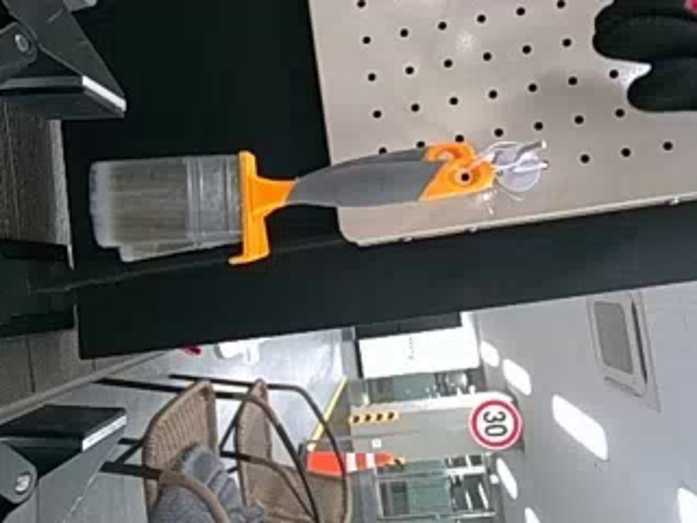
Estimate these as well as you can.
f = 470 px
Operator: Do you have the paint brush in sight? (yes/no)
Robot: Yes
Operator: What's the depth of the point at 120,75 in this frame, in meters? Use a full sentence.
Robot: In camera coordinates, the point at 120,75 has a depth of 0.425 m.
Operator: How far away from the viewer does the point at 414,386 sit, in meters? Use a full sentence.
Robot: Judging by eye, the point at 414,386 is 4.096 m from the camera.
